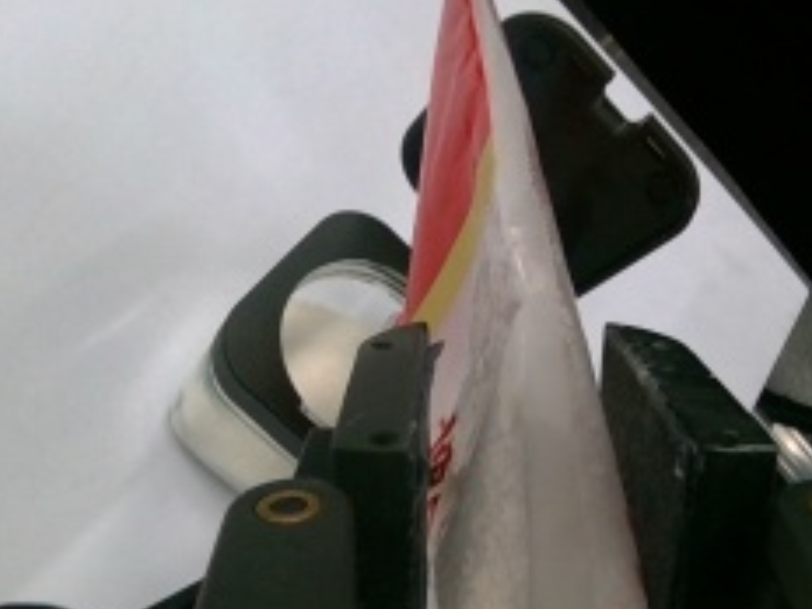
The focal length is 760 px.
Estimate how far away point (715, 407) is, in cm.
8.7
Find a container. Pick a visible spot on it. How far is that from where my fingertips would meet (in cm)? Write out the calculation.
Where the fingertips would meet: at (508, 391), depth ≈ 11.2 cm
Container: at (295, 334), depth ≈ 21.8 cm
Forward = object depth − fingertip depth = 21.8 − 11.2 = 10.6 cm
Right of the fingertips ≈ -5.2 cm
Down from the fingertips ≈ -1.5 cm
Straight-line distance = √(forward² + right² + down²) = √(10.6² + (-5.2)² + (-1.5)²) = 11.9 cm
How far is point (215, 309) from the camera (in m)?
0.290
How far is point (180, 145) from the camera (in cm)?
30.1
